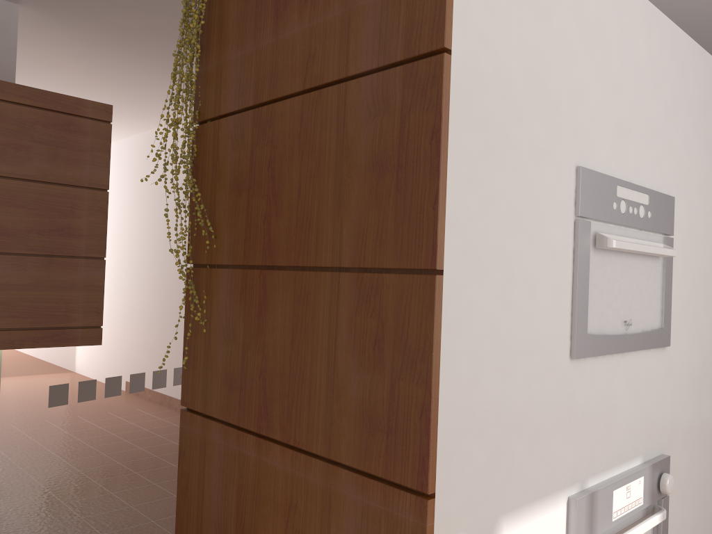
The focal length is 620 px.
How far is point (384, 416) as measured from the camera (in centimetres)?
118

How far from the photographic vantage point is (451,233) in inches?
44.4

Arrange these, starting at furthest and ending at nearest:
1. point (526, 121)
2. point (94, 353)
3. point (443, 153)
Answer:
point (94, 353) > point (526, 121) > point (443, 153)

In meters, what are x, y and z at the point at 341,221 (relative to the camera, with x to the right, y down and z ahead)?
(-0.03, -0.10, 1.29)

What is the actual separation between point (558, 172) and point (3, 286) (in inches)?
97.1

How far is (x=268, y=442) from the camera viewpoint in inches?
56.6

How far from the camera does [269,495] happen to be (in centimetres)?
143

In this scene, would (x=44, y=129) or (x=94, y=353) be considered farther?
(x=94, y=353)

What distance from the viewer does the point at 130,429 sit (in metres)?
4.55

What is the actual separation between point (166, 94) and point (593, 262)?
3.90 m

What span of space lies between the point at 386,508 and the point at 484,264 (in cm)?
50

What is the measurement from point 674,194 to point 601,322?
628 mm

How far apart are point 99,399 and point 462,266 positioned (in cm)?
520

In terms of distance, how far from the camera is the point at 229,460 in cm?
155

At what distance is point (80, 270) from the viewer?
2.99 m

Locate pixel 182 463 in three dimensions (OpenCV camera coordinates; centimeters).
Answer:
(-48, 55, 172)

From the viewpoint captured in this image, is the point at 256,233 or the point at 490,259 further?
the point at 256,233

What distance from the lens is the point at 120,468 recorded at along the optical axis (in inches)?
144

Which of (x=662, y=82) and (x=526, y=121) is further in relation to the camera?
(x=662, y=82)

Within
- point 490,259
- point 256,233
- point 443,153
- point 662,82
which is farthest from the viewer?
point 662,82

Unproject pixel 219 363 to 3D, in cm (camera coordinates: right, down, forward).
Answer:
(-36, 25, 160)

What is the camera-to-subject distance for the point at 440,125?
1107 mm

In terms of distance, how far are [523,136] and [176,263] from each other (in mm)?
940
